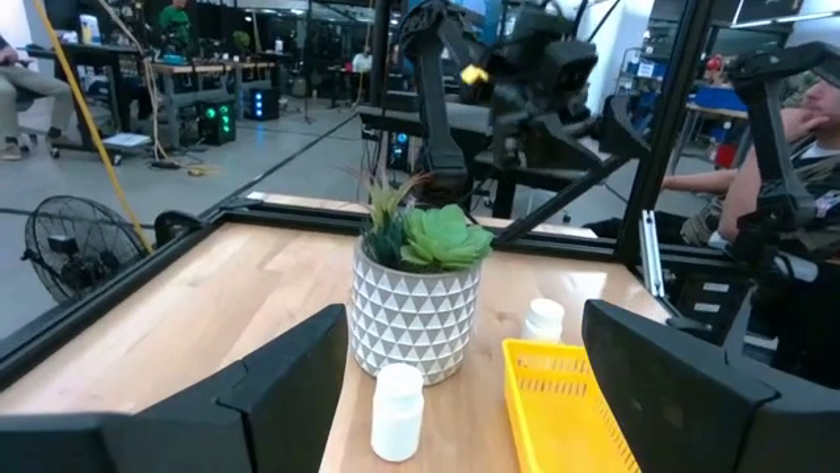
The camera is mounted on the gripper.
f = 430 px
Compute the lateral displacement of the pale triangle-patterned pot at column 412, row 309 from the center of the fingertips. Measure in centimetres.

left by 2.1

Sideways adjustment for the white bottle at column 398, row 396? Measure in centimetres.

left by 3.0

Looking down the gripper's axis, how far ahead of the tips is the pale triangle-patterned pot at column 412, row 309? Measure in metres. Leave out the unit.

0.248

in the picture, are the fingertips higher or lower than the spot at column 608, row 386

higher

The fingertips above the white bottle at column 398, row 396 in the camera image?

yes

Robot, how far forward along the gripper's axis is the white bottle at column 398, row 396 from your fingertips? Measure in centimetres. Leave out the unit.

16.6

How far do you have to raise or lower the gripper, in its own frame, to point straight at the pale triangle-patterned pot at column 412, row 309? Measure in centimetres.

down by 13.6

